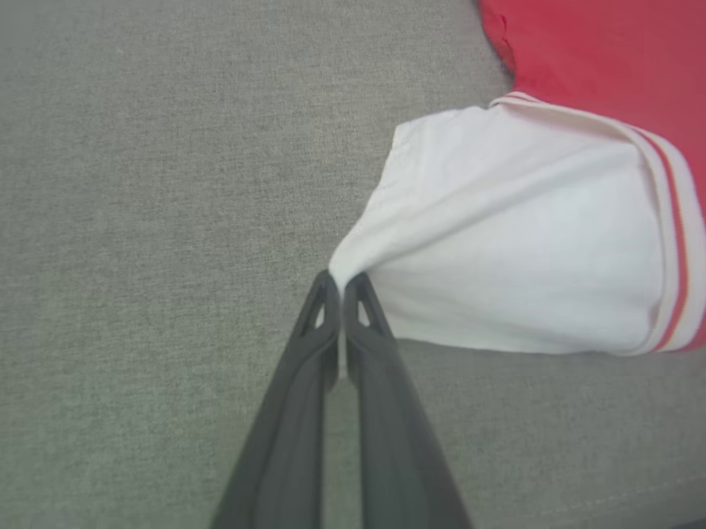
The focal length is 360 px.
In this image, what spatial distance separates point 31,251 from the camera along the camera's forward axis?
0.500ft

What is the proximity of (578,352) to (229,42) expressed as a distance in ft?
0.770

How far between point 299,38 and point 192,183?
10.8cm

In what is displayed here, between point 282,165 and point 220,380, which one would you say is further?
point 282,165

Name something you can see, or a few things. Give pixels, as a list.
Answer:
- white sleeve (516, 250)

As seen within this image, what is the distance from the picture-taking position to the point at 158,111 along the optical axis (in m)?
0.179

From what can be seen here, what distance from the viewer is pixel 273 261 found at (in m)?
0.149

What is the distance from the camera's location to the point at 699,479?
12.8 centimetres

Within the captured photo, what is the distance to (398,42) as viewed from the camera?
19.7 cm

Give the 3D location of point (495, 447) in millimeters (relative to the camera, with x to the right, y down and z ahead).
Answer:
(52, 68, 132)

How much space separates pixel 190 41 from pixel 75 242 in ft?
0.432

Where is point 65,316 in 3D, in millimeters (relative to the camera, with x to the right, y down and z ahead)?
(-115, 21, 143)

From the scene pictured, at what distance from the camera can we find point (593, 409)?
13.6 cm

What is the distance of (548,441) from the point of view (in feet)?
0.434

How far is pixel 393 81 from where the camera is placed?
184mm

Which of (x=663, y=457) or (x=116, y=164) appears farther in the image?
(x=116, y=164)

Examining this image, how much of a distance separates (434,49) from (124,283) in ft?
0.640

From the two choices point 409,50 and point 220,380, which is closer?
point 220,380
